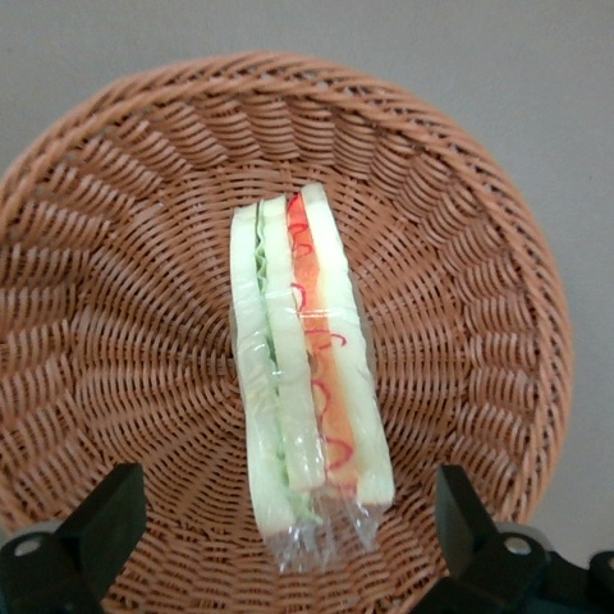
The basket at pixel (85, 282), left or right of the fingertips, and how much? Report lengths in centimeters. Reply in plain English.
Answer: Centering the tool tip on the basket at pixel (85, 282) calls for a sideways translation of 12.2 cm left.
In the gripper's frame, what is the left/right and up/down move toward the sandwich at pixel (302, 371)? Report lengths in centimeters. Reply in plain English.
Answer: The in-plane displacement from the gripper axis to the sandwich at pixel (302, 371) amounts to 0.2 cm right and 3.0 cm up.
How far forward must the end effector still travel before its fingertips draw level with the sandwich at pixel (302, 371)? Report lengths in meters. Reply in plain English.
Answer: To be level with the sandwich at pixel (302, 371), the gripper must still advance 0.015 m.
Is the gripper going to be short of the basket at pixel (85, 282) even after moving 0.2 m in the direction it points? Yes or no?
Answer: no
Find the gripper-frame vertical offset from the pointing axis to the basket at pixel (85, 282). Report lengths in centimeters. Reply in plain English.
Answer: The up/down offset of the basket at pixel (85, 282) from the tool axis, in gripper coordinates, is 5.1 cm up.
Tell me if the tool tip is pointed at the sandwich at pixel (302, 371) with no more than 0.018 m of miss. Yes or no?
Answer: no
